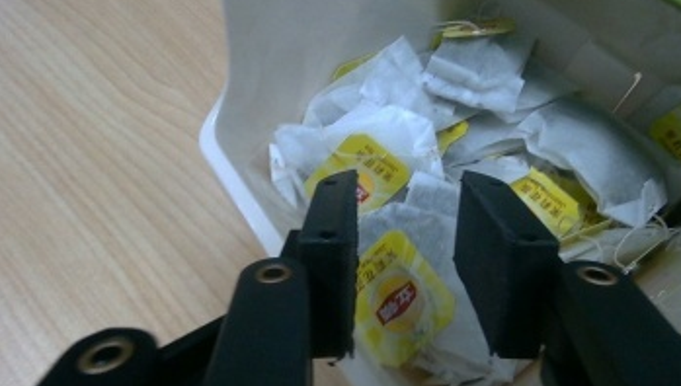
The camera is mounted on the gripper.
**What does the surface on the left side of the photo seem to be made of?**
It seems to be made of light wood or a wood-look laminate.

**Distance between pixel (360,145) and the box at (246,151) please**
5 centimetres

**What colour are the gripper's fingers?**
Black

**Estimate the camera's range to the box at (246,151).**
17 centimetres

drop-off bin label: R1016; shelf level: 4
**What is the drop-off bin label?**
R1016

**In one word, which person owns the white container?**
Unknown; the photo can't show who owns it.

